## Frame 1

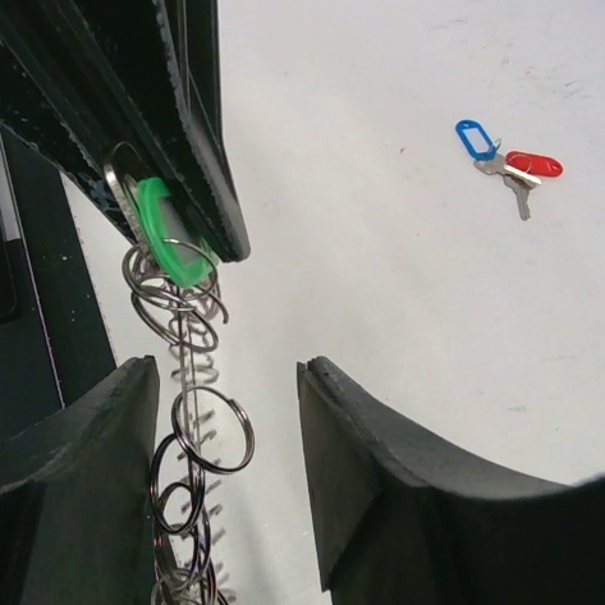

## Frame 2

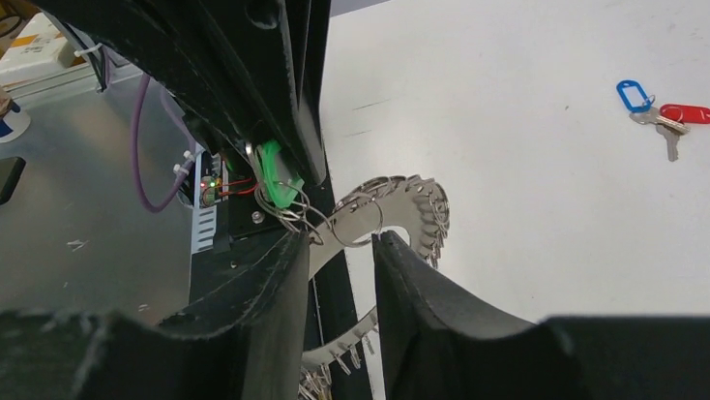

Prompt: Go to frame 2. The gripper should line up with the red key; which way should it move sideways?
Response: Right

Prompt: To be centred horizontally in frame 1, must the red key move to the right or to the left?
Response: Left

